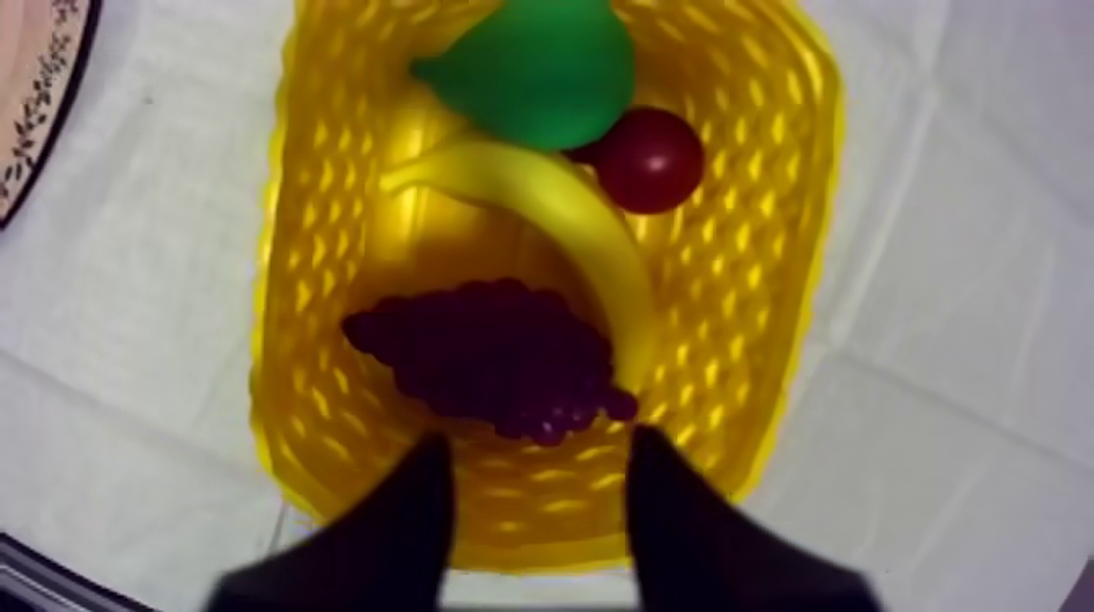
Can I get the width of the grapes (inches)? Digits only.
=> 2.3
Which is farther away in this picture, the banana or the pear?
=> banana
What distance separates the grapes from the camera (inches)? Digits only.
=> 9.5
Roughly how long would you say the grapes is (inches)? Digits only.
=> 4.7
